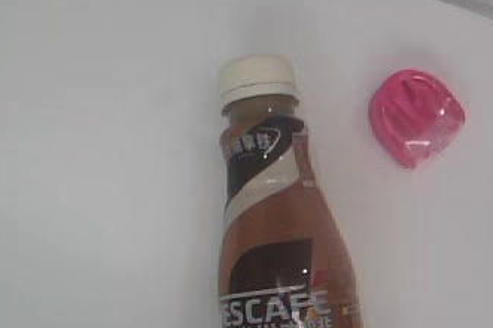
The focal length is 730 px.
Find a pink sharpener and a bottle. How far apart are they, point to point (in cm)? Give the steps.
Pink sharpener: at (417, 115), depth ≈ 33.3 cm
Bottle: at (292, 327), depth ≈ 27.7 cm
Gap across the image ≈ 10.6 cm
Depth gap = 33.3 - 27.7 = 5.6 cm
Straight-line distance = sqrt(gap across the image^2 + depth gap^2) = sqrt(10.6^2 + 5.6^2) = 12.0 cm
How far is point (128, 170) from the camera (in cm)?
32.9
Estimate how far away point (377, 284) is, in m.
0.341
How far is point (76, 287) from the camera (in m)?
0.324
